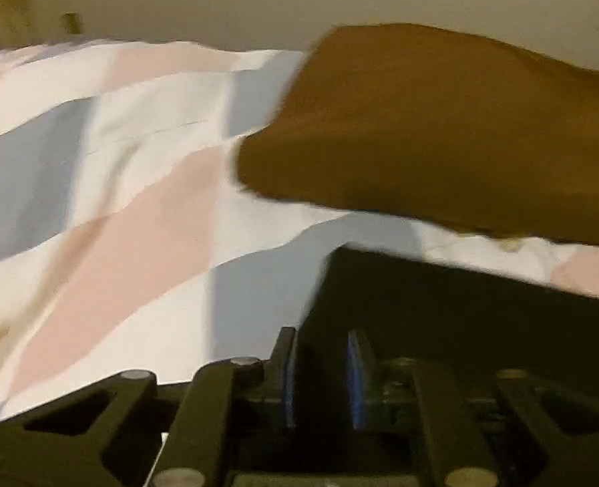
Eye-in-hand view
Operator: Report the depth value at the spot at pixel (4, 397). Answer in a sentence.
Robot: The camera is 218mm from the spot at pixel (4, 397).
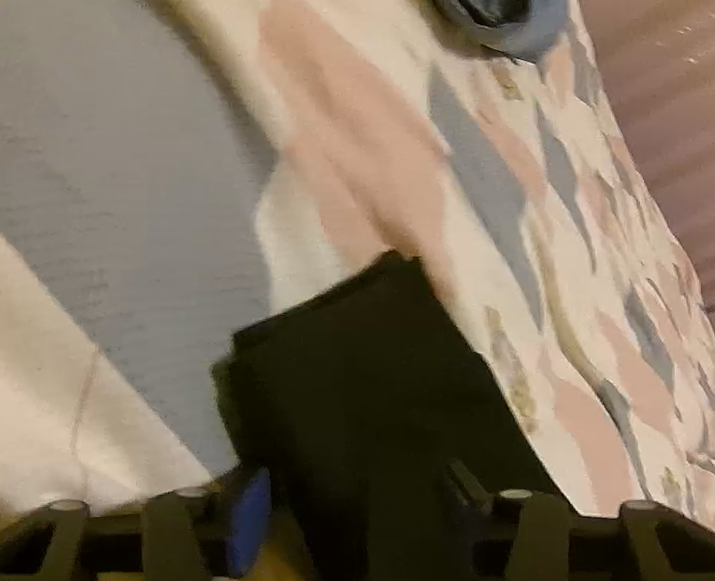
Operator: Report the depth value at the spot at pixel (276, 58). Answer in a sentence.
Robot: The camera is 235mm from the spot at pixel (276, 58).
